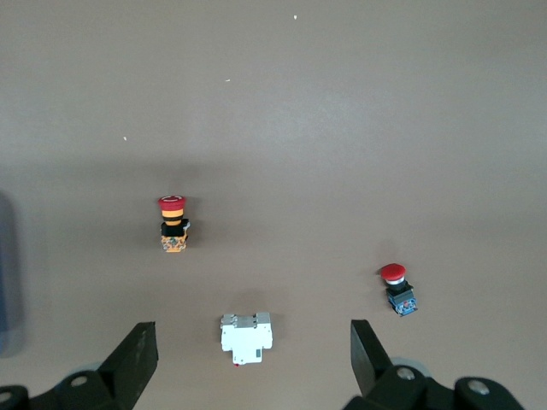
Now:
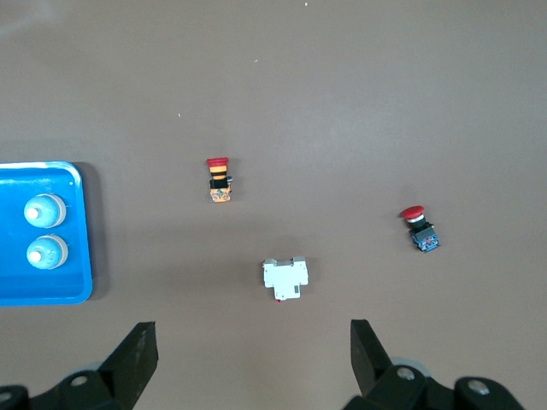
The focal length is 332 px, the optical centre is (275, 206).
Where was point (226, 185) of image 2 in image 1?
[182, 233]
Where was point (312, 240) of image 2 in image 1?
[279, 295]
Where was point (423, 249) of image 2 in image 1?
[399, 313]
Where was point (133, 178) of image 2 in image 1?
[61, 212]
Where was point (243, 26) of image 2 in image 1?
[214, 35]
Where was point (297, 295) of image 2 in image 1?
[259, 359]
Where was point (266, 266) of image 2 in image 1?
[224, 327]
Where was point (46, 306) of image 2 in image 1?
out of view
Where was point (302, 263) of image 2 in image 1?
[267, 325]
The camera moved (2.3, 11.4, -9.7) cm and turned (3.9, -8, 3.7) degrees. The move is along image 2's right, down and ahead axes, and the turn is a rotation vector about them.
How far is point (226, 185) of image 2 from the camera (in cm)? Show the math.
Match in image 1: (182, 233)
Lens distortion: small
Without the rotation = (182, 233) rotated by (-3.9, 8, -3.7) degrees = (232, 259)
Parallax in y = 259 − 185 = 74 px
Pixels from centre = 259 − 206 = 53 px
Depth = (focal length × move down − pixels from centre × move ahead) ÷ parallax = (332 × 11.4 − 53 × (-9.7)) ÷ 74 = (3784.8 − (-514.1)) ÷ 74 = 4298.9 ÷ 74 = 58.1 cm
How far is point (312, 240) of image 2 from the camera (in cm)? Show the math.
Match in image 1: (279, 295)
Lens distortion: small
Without the rotation = (279, 295) rotated by (-3.9, 8, -3.7) degrees = (333, 319)
Parallax in y = 319 − 240 = 79 px
Pixels from centre = 319 − 206 = 113 px
Depth = (focal length × move down − pixels from centre × move ahead) ÷ parallax = (332 × 11.4 − 113 × (-9.7)) ÷ 79 = (3784.8 − (-1096.1)) ÷ 79 = 4880.9 ÷ 79 = 61.8 cm
